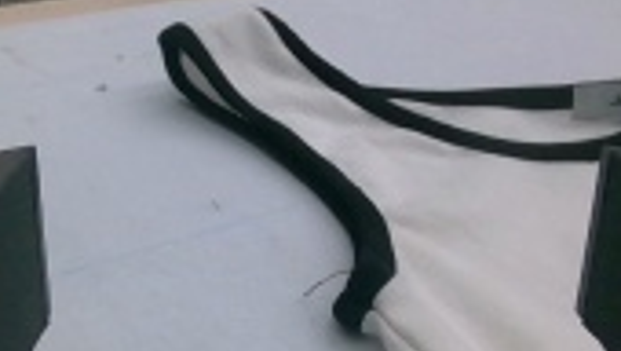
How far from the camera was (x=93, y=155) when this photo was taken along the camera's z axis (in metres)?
0.272

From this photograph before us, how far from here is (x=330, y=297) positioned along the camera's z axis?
21.3cm

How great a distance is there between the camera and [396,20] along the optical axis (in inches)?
16.46

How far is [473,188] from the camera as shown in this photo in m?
0.269

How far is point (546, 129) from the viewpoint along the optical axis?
312 millimetres

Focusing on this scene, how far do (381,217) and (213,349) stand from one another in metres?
0.074

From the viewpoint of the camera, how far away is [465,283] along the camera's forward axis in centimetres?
22.3

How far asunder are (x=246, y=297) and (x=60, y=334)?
4.9 cm

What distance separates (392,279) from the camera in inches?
8.70

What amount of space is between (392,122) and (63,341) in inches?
6.36

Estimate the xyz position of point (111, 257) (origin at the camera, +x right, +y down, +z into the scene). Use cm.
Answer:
(-5.7, 2.3, 22.1)

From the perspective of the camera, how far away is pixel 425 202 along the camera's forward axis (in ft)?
0.851

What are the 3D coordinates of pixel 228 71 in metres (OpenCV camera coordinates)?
(-0.036, -0.045, 0.342)

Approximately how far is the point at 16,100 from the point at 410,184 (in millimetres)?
158

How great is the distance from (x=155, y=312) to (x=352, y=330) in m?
0.051

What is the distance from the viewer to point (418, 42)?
39.1 cm

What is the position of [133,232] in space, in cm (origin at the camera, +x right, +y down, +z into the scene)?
(-5.3, 1.7, 23.3)
